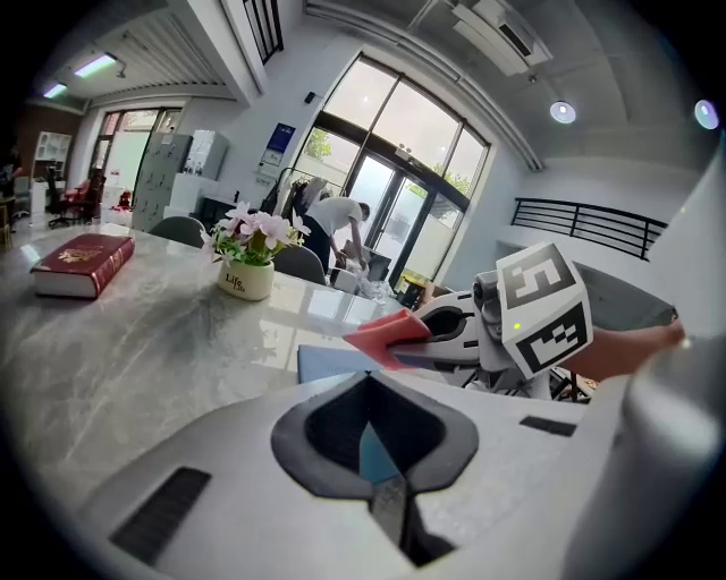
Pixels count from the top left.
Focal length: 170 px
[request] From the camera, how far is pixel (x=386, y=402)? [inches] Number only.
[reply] 3.3
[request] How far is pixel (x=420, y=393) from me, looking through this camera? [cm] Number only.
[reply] 7.5
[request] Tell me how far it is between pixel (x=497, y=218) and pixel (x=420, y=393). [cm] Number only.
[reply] 477.9
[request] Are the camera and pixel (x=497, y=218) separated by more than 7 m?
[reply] nope
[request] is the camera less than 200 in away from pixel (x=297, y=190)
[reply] yep
